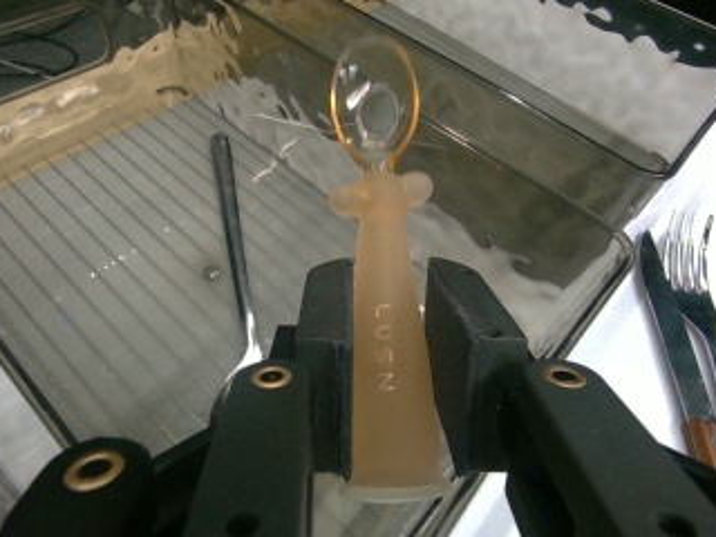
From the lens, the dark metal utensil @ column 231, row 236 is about 23.1 centimetres away.
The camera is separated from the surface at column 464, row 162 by 18.5 centimetres.
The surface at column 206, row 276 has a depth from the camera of 21.6 centimetres.
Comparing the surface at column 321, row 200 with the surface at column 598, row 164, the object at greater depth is the surface at column 321, row 200.
